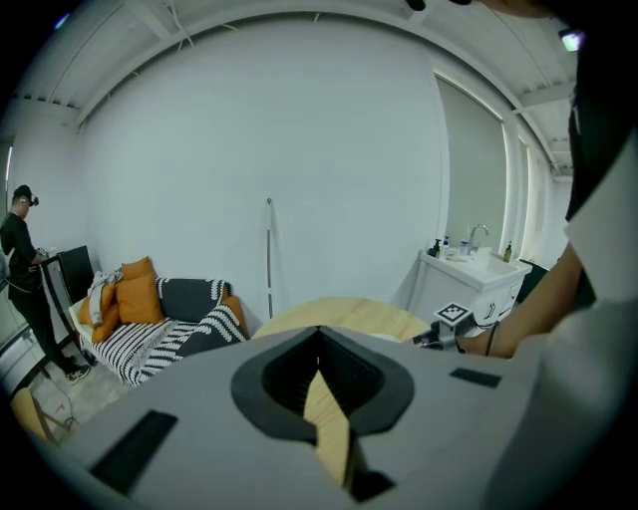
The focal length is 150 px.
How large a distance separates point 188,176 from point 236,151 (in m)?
0.355

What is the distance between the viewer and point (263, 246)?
0.866m

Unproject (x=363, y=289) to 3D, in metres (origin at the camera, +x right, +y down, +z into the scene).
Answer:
(0.304, 0.243, 0.995)

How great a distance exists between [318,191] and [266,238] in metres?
0.389

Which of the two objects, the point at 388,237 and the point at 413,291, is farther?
the point at 413,291

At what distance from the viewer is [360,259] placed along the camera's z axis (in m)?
0.929

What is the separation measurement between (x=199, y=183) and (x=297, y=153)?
615 millimetres

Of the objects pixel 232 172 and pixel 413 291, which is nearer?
pixel 232 172

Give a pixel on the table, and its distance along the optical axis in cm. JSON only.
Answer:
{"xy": [340, 310], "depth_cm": 55.2}

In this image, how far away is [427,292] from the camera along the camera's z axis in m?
0.902

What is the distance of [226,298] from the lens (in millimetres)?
890

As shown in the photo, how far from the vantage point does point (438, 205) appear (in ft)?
2.810

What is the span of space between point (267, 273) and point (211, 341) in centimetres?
45.4

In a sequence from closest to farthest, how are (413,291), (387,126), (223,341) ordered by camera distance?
(223,341) → (387,126) → (413,291)

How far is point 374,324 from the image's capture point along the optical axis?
0.462 m

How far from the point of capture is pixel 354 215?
84.8cm

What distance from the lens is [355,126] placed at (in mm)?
693

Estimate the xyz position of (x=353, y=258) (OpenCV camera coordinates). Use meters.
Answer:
(0.214, 0.027, 0.923)
